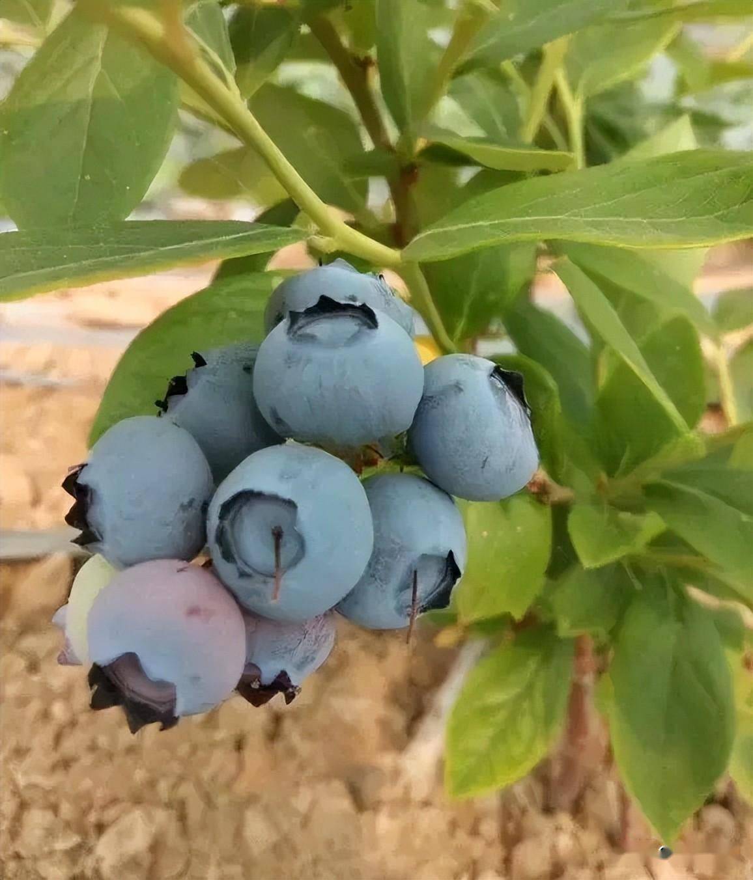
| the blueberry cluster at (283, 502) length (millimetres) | 47 |
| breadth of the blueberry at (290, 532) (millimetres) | 15 |
